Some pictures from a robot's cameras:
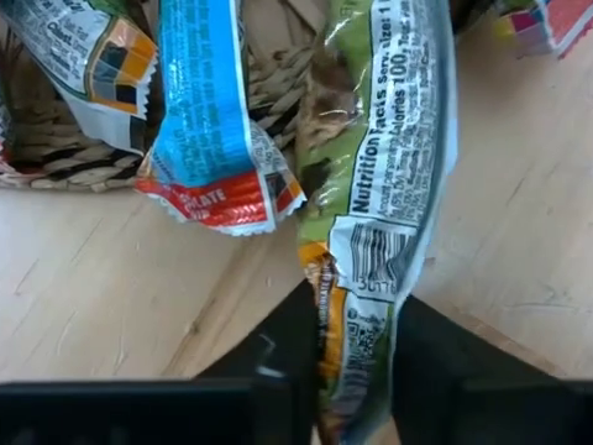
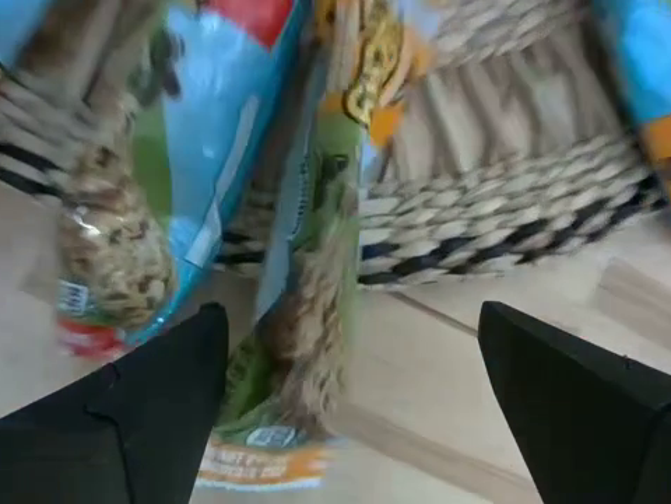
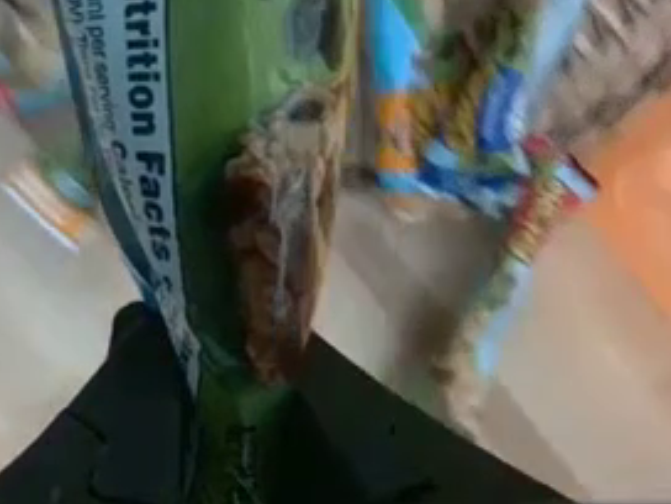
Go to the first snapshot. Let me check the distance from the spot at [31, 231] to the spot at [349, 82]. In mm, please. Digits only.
104

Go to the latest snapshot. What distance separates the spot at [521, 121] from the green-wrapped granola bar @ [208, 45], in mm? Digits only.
252

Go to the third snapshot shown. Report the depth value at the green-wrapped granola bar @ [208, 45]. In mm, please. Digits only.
70

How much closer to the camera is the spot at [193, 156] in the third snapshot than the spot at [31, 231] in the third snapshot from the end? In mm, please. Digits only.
51

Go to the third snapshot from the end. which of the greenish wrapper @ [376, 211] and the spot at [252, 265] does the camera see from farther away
spot at [252, 265]

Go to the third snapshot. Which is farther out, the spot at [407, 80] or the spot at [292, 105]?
spot at [407, 80]

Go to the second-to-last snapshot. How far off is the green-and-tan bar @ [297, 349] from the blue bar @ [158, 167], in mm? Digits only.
51

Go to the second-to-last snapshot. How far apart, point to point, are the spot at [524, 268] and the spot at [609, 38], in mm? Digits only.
69

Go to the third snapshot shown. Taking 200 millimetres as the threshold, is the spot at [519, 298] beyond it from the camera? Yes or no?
yes

